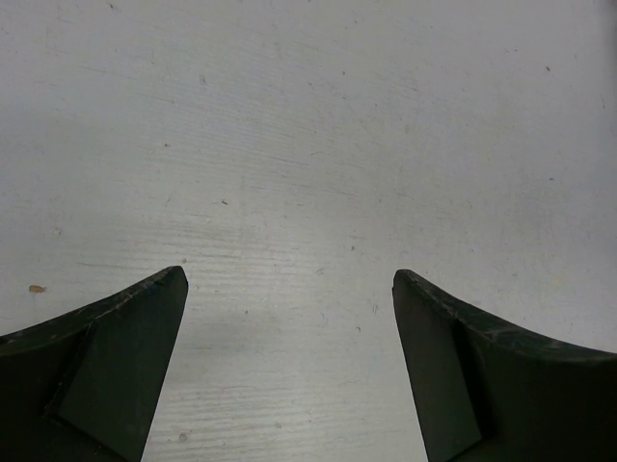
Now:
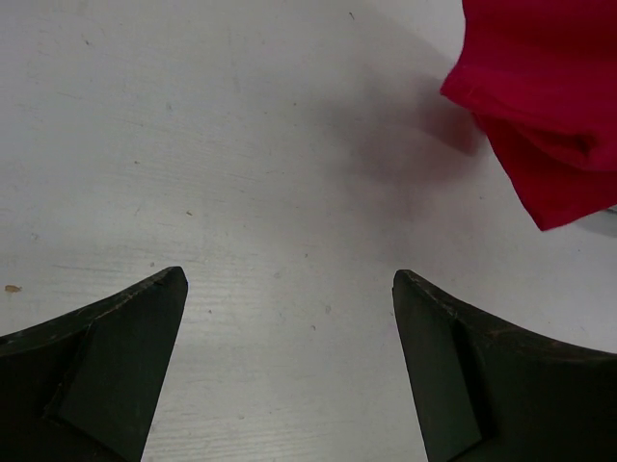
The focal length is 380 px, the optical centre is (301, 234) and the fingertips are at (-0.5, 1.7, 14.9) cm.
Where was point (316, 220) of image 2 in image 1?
[365, 208]
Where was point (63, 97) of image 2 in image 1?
[85, 71]
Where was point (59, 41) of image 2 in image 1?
[80, 6]
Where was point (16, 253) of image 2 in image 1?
[40, 250]
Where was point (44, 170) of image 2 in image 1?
[67, 157]
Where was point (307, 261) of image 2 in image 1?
[354, 255]
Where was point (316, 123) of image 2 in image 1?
[368, 96]
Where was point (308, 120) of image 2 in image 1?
[359, 92]
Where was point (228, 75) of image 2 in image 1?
[270, 41]
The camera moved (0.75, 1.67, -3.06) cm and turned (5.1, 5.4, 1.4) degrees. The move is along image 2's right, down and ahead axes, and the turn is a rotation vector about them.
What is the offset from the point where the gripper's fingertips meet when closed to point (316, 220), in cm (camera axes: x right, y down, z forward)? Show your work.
In image 1: (365, 208)
Lens distortion: small
With the camera's turn undone = (365, 208) rotated by (-5.1, -5.4, -1.4) degrees = (328, 241)
Shift in y = 241 - 220 = 21 px
Pixels from centre = 241 - 234 = 7 px
Depth = (focal length * move down - pixels from centre * move ahead) / shift = (380 * 1.67 - 7 * (-3.06)) / 21 = (634.6 - (-21.42)) / 21 = 656.02 / 21 = 31.2 cm
Right of the camera = (x - centre x) * depth / focal length = (316 - 301) * 31.2 / 380 = 1.2 cm
Down from the camera = (y - centre y) * depth / focal length = (220 - 234) * 31.2 / 380 = -1.1 cm
From the fingertips = (right, down, depth) - fingertips = (1.2, -1.1, 31.2) - (-0.5, 1.7, 14.9) = (1.7, -2.8, 16.3) cm
Between the fingers? no
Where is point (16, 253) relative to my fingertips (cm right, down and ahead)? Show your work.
In image 1: (40, 250)
Lens distortion: small
With the camera's turn undone = (40, 250) rotated by (-5.1, -5.4, -1.4) degrees = (-18, 294)
Shift in y = 294 - 253 = 41 px
Pixels from centre = 294 - 234 = 60 px
Depth = (focal length * move down - pixels from centre * move ahead) / shift = (380 * 1.67 - 60 * (-3.06)) / 41 = (634.6 - (-183.6)) / 41 = 818.2 / 41 = 20.0 cm
Right of the camera ≈ -15.2 cm
Down from the camera ≈ 1.0 cm
From the fingertips = (right, down, depth) - fingertips = (-15.2, 1.0, 20.0) - (-0.5, 1.7, 14.9) = (-14.7, -0.7, 5.1) cm
Between the fingers? no
